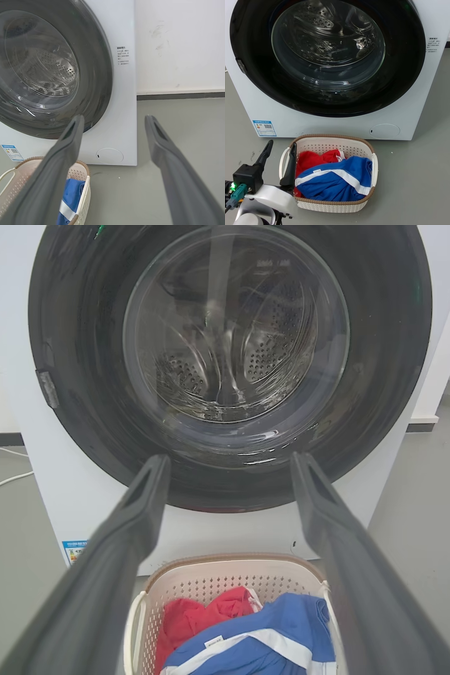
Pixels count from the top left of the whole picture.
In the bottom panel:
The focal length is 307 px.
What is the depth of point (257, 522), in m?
0.58
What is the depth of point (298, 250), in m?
0.35
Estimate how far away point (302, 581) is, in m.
0.53
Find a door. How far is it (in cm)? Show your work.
Pixel: (384, 349)
Edges: (35, 369), (421, 369)
Size in the image = 421 - 35 = 386 px
True size: about 48.4 cm
Depth = focal length * true size / size in the image = 307 * 48.4 / 386 = 38.5 cm
